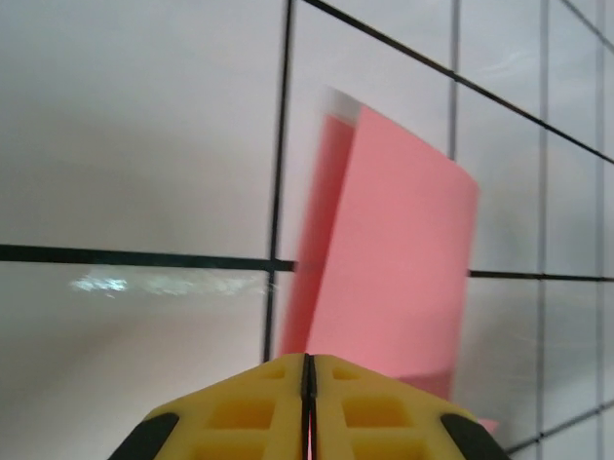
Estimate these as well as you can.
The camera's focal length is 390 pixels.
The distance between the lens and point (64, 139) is 98 millimeters.
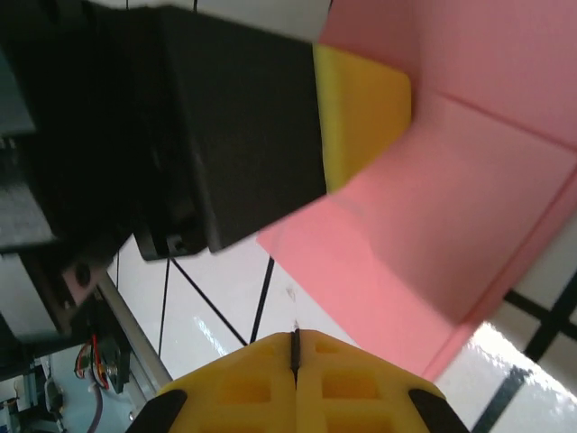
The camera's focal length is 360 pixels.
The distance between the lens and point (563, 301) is 86 millimeters.
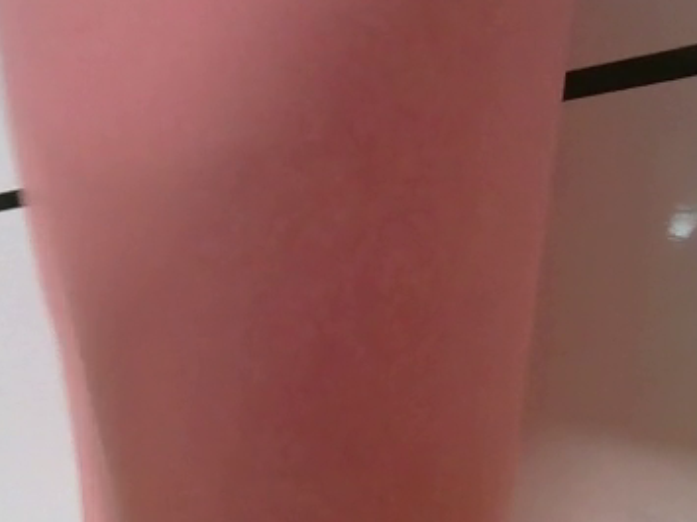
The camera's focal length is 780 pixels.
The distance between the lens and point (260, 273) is 72 millimeters.
